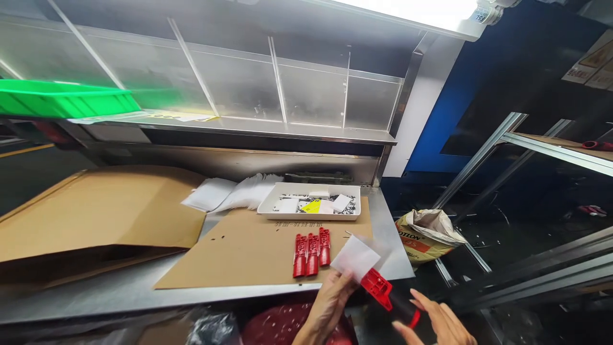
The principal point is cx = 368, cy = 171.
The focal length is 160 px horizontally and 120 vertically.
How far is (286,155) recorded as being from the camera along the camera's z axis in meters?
0.783

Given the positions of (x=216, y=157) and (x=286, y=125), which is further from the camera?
(x=216, y=157)

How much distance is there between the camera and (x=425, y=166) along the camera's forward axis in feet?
3.097

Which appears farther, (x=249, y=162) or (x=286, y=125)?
(x=249, y=162)

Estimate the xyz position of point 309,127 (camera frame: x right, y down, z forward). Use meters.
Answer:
(-0.231, -0.225, 0.607)

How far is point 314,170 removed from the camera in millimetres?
767

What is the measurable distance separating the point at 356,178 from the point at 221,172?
25.55 inches

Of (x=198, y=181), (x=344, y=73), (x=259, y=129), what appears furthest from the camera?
(x=198, y=181)

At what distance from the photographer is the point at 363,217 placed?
0.676 m

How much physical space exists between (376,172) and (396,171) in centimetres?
11.9

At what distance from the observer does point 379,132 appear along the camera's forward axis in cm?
66.6

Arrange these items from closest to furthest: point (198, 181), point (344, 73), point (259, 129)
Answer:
point (344, 73) < point (259, 129) < point (198, 181)

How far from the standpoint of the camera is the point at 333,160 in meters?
0.775

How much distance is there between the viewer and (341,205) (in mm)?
693

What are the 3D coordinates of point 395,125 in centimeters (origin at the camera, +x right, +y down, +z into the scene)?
(10.7, -24.8, 63.8)

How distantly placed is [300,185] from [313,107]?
0.454m

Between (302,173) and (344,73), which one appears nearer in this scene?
(344,73)

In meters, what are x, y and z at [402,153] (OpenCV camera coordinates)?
(0.169, -0.117, 0.791)

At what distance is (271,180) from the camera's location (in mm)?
723

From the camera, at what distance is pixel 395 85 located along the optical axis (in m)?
0.559

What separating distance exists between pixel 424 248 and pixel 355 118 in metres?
1.120

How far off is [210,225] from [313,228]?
0.373 meters

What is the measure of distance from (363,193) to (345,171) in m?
0.193
